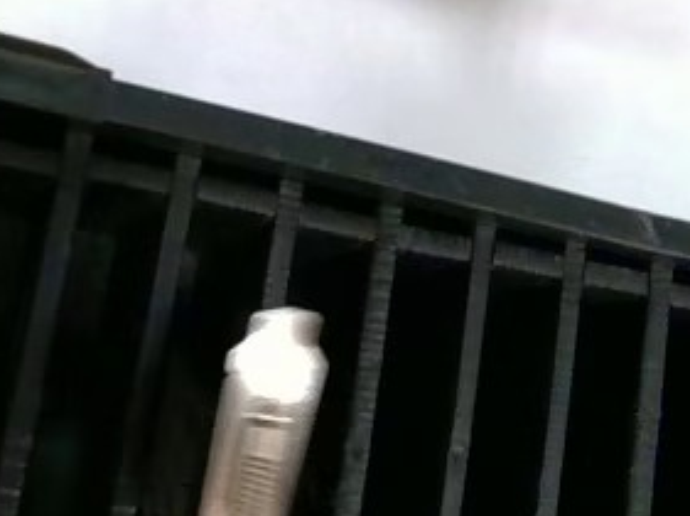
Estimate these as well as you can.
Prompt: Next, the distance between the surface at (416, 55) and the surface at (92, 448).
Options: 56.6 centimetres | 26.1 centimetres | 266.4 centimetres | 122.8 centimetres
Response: 26.1 centimetres

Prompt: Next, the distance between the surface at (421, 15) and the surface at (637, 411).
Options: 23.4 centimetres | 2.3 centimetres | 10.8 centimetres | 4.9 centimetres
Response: 23.4 centimetres

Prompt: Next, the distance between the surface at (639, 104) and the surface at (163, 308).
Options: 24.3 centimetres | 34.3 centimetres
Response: 34.3 centimetres

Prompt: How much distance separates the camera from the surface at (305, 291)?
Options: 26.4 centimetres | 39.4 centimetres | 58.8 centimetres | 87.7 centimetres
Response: 39.4 centimetres

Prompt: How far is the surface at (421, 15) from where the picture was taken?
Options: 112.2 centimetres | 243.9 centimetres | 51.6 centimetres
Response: 51.6 centimetres

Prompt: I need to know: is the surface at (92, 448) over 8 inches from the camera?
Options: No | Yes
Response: Yes

